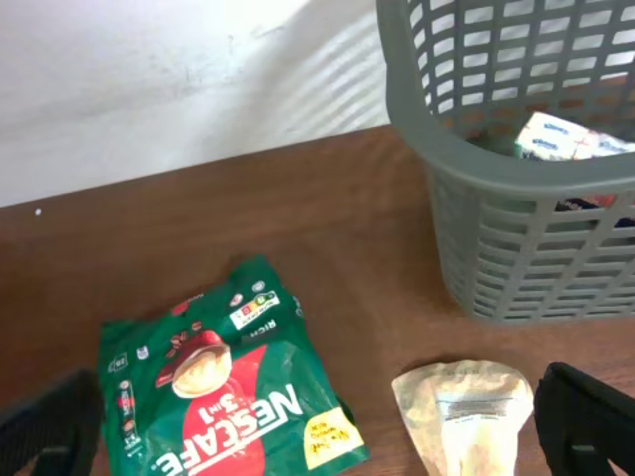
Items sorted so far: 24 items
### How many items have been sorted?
24 items

### Please report the distance between the lens and the cream pouch at (468,410). (in centimetres)
Roughly 34.0 centimeters.

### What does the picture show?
A green Nescafe packet and a pale wrapper lie on a brown wooden surface beside a grey slotted basket, with dark gripper tips at the lower edges.

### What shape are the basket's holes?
They are elongated slots with rounded ends.

### Please tell me the depth of the container at (568,251) as seen from the camera. (in centimetres)
About 25.6 centimeters from the camera.

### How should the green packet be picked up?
Pinch it gently by an edge.

### Give me the range from the camera to pixel (406,151). (in centimetres)
Its depth is about 57.7 centimeters.

### Need the closer of the green packet at (224,390) and pixel (615,218) to the camera.
Pretty sure it's pixel (615,218).

